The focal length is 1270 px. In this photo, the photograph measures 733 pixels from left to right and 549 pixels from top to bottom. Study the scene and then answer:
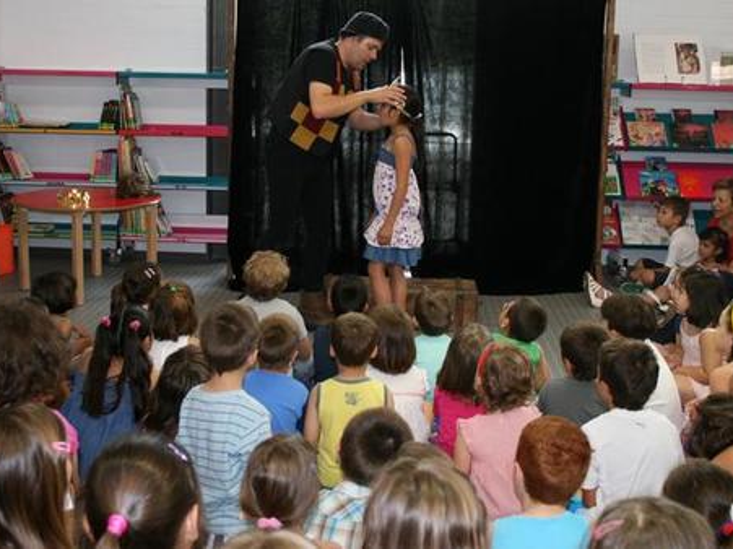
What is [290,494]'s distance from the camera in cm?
255

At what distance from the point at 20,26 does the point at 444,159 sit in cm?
326

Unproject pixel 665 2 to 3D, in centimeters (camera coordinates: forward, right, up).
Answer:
(872, 206, 187)

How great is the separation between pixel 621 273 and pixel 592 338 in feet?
15.5

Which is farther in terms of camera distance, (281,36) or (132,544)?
(281,36)

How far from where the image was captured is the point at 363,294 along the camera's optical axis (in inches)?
195

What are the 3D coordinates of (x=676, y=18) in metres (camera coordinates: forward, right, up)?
(8.73, 2.14, 1.76)

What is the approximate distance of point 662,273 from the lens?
6950mm

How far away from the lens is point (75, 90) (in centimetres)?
903

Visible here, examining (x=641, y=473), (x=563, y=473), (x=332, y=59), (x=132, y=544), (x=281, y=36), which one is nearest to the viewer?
(x=132, y=544)

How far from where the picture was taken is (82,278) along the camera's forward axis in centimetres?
759

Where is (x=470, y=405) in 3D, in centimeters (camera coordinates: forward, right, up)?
(385, 32, -40)

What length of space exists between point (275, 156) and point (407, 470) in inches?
179

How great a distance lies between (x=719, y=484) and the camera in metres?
2.59

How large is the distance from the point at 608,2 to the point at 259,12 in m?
2.19

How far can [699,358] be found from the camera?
5.02 metres

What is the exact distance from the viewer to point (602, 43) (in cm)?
805

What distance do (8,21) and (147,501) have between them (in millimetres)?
7592

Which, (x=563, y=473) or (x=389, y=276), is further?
(x=389, y=276)

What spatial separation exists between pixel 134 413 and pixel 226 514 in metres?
0.50

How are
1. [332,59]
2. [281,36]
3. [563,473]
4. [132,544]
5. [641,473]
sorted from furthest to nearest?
[281,36]
[332,59]
[641,473]
[563,473]
[132,544]

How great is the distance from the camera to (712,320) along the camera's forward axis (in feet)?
16.5

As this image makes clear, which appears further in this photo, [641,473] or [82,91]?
[82,91]
